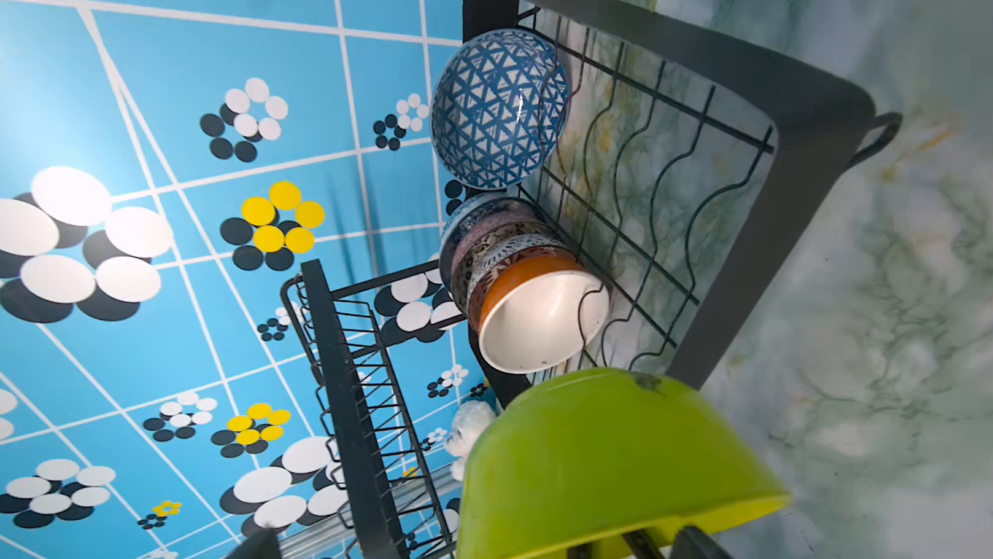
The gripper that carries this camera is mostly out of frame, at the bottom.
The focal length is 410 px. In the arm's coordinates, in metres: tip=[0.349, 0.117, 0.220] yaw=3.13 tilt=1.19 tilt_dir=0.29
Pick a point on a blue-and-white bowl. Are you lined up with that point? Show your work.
Blue-and-white bowl: pixel (504, 95)
Where the gripper would land if lowered straight down: (991, 307)
Offset right in the image ≈ -0.278 m
Offset up in the image ≈ 0.004 m
Image right, in the arm's axes = (cos(yaw), sin(yaw)) = (cos(3.13), sin(3.13)) = (-1.000, 0.012)
Image up, in the arm's axes = (-sin(yaw), cos(yaw)) = (-0.012, -1.000)
Move = offset right × image right + offset up × image up = -0.278 × (-1.000, 0.012) + 0.004 × (-0.012, -1.000) = (0.278, -0.007) m
Target = tip + move = (0.349, 0.117) + (0.278, -0.007) = (0.627, 0.110) m
Length of the move = √(0.278² + (-0.007)²) = 0.278 m
Lined up (within 0.02 m)? 0.278 ≥ 0.02, so no
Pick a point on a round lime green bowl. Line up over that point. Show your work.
Round lime green bowl: pixel (610, 453)
Where the gripper would land if lowered straight down: (991, 307)
Offset right in the image ≈ -0.013 m
Offset up in the image ≈ -0.013 m
Image right, in the arm's axes = (cos(yaw), sin(yaw)) = (cos(3.13), sin(3.13)) = (-1.000, 0.012)
Image up, in the arm's axes = (-sin(yaw), cos(yaw)) = (-0.012, -1.000)
Move = offset right × image right + offset up × image up = -0.013 × (-1.000, 0.012) + (-0.013) × (-0.012, -1.000) = (0.013, 0.013) m
Target = tip + move = (0.349, 0.117) + (0.013, 0.013) = (0.362, 0.130) m
Length of the move = √(0.013² + 0.013²) = 0.018 m
Lined up to begin with (within 0.02 m)? 0.018 < 0.02, so yes
